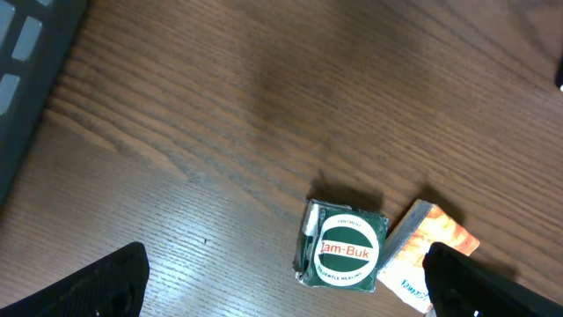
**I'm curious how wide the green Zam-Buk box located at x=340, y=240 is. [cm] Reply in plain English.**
The green Zam-Buk box located at x=340, y=240 has a width of 6.3 centimetres.

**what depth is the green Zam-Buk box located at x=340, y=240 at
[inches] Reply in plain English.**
In this image, the depth of the green Zam-Buk box located at x=340, y=240 is roughly 8.4 inches.

